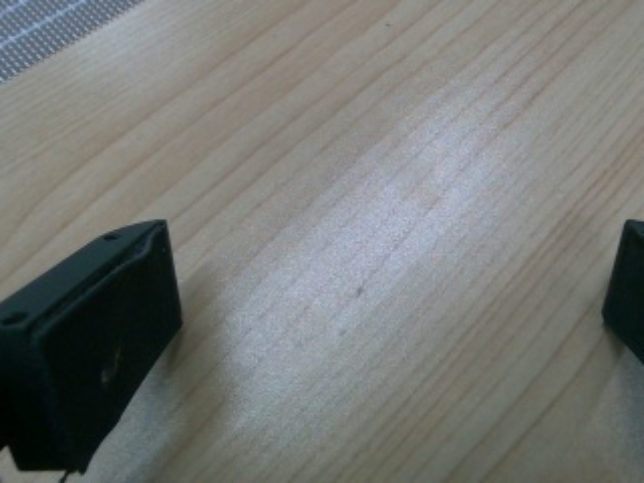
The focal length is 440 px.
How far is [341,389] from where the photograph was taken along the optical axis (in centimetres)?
9.2

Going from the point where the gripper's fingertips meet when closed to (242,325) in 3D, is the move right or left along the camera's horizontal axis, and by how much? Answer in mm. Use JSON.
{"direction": "left", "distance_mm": 38}

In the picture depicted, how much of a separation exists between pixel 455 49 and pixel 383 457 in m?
0.112

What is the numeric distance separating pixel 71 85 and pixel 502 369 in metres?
0.138

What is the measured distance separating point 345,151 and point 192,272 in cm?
4.9

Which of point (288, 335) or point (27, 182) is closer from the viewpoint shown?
point (288, 335)

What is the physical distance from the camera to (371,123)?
11.8 cm

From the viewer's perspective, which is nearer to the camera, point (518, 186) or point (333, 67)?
point (518, 186)

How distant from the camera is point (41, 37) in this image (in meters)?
0.141

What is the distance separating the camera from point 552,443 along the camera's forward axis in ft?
0.274

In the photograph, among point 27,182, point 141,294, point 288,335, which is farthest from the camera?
point 27,182

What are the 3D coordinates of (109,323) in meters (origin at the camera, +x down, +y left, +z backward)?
(0.012, 0.032, -0.069)

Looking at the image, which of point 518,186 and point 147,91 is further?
point 147,91

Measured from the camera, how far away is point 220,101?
126 millimetres

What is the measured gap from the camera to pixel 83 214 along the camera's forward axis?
11.5 centimetres

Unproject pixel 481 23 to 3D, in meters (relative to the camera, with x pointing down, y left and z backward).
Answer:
(-0.067, -0.049, -0.129)

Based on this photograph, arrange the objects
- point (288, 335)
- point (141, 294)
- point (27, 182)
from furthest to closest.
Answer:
point (27, 182) → point (288, 335) → point (141, 294)

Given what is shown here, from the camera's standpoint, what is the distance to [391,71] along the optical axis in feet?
0.409

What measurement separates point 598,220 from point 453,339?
0.157 ft

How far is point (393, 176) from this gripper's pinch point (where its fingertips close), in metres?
0.019

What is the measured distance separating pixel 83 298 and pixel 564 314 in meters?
0.093

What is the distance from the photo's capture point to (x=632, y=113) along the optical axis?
0.112m

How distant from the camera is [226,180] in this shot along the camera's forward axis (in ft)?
0.378

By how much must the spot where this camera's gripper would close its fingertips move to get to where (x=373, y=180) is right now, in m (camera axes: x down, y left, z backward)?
(-0.018, 0.007, -0.001)

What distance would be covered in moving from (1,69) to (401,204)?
12.4cm

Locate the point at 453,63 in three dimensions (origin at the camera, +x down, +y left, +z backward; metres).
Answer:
(-0.052, -0.039, -0.124)

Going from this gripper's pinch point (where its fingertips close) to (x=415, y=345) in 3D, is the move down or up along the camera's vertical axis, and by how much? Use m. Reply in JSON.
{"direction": "down", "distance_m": 0.021}
